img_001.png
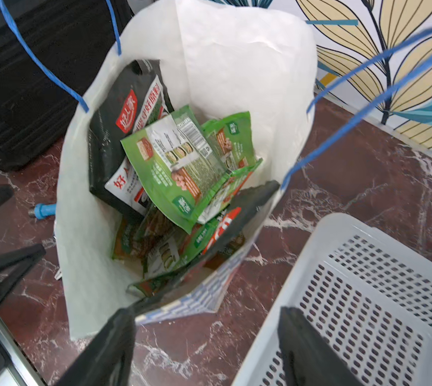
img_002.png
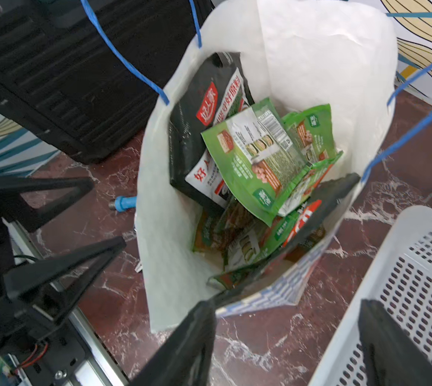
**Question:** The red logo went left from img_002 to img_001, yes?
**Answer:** Yes.

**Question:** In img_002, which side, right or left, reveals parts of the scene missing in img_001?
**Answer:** Left.

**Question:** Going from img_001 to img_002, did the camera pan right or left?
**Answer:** Left.

